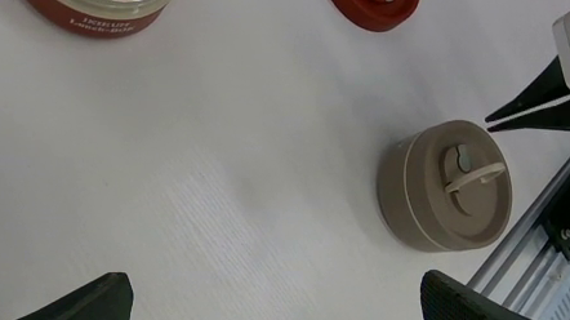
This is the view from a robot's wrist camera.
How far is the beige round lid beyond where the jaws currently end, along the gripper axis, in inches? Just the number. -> 9.1
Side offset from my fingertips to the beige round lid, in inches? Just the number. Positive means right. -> +6.4
